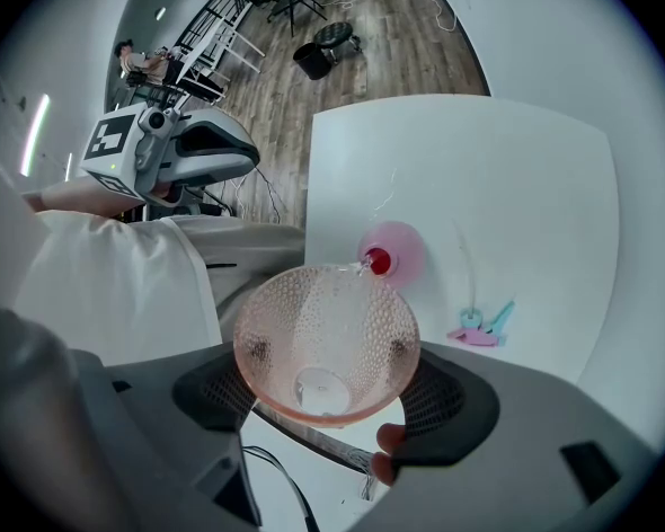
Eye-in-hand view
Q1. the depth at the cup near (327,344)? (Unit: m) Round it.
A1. I'd estimate 0.08 m.

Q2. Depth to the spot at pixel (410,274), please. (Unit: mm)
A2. Estimated at 266 mm.

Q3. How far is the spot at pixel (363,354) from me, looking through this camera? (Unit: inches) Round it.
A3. 3 in, roughly.

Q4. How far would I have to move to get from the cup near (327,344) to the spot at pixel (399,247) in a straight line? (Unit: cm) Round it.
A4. It's about 23 cm.

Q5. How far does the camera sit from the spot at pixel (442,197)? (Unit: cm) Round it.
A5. 23 cm, roughly.

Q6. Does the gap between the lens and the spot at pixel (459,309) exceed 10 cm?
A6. yes

